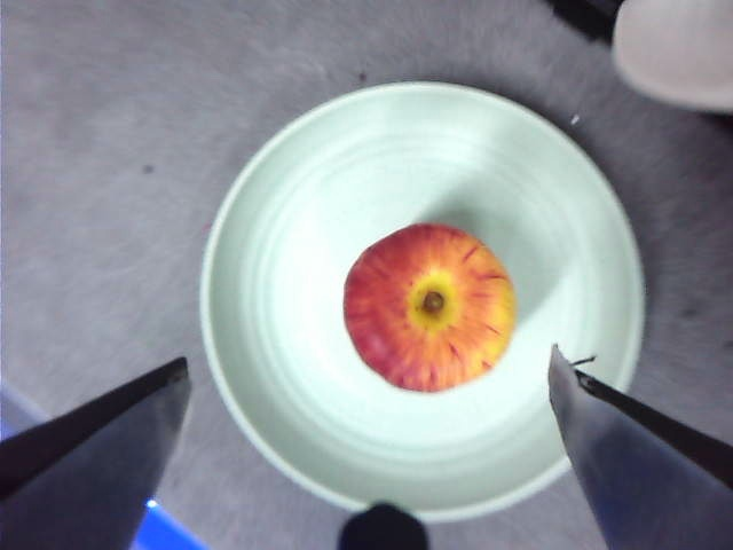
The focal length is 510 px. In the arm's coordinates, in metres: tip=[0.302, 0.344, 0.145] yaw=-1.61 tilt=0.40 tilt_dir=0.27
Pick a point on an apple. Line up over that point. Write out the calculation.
Apple: at (431, 306)
Where the gripper would land: (393, 344)
Offset right in the image ≈ 0.013 m
Offset up in the image ≈ 0.015 m
Image right, in the arm's axes = (cos(yaw), sin(yaw)) = (cos(-1.61), sin(-1.61)) = (-0.039, -0.999)
Image up, in the arm's axes = (-sin(yaw), cos(yaw)) = (0.999, -0.039)
Move = offset right * image right + offset up * image up = 0.013 * (-0.039, -0.999) + 0.015 * (0.999, -0.039) = (0.014, -0.014) m
New position = tip + move = (0.302, 0.344) + (0.014, -0.014) = (0.316, 0.330) m
Length of the move = sqrt(0.014^2 + (-0.014)^2) = 0.01980 m
Already lined up (within 0.02 m)? 0.01980 < 0.02, so yes
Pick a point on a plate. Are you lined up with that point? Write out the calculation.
Plate: at (297, 218)
Where the gripper would land: (393, 344)
Offset right in the image ≈ -0.054 m
Offset up in the image ≈ 0.054 m
Image right, in the arm's axes = (cos(yaw), sin(yaw)) = (cos(-1.61), sin(-1.61)) = (-0.039, -0.999)
Image up, in the arm's axes = (-sin(yaw), cos(yaw)) = (0.999, -0.039)
Move = offset right * image right + offset up * image up = -0.054 * (-0.039, -0.999) + 0.054 * (0.999, -0.039) = (0.056, 0.052) m
New position = tip + move = (0.302, 0.344) + (0.056, 0.052) = (0.358, 0.396) m
Length of the move = sqrt(0.056^2 + 0.052^2) = 0.076 m
Lined up (within 0.02 m)? 0.076 >= 0.02, so no
